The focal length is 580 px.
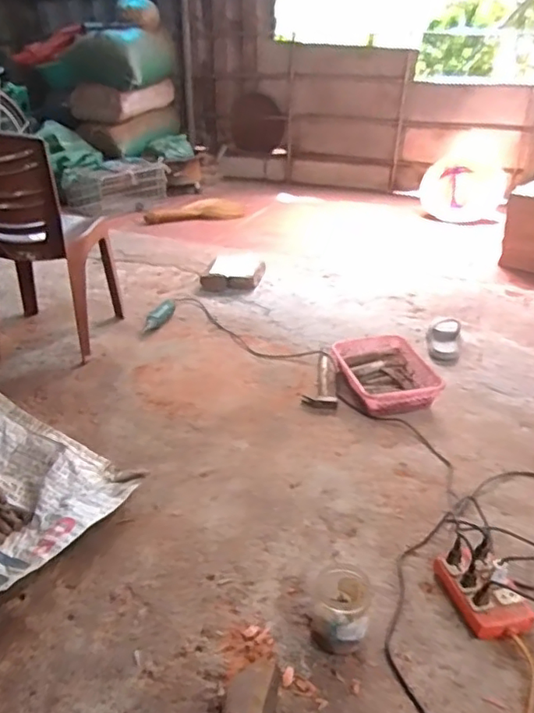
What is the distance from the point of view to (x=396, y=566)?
1.067 metres

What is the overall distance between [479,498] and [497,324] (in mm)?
851

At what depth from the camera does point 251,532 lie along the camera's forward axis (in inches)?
45.08

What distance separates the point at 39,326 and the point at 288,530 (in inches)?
46.29

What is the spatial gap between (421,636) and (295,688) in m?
0.232

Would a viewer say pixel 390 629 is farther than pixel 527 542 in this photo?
No

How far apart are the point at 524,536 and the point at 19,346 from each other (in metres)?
1.490

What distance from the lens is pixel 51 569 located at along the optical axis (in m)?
1.016

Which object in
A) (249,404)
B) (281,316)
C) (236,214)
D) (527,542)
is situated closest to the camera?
(527,542)

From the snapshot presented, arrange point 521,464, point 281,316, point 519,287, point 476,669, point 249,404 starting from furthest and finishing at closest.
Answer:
point 519,287, point 281,316, point 249,404, point 521,464, point 476,669

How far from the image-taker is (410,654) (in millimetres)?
899

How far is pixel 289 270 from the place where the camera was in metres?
2.284

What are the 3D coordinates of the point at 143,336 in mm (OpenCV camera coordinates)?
(-407, -61, 1901)

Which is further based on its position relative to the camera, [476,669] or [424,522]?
[424,522]

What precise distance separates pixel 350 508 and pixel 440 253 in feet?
5.155

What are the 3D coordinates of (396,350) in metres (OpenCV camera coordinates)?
(0.371, -0.012, 1.688)

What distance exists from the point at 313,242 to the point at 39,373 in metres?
1.337

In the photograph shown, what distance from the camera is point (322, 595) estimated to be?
93.9cm

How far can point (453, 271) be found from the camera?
233.7 cm

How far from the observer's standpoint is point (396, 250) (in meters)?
2.466

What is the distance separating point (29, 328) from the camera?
1.878m

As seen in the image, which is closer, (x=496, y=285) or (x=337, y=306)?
(x=337, y=306)

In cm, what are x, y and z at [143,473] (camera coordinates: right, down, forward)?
(-26.5, 25.2, 121.8)
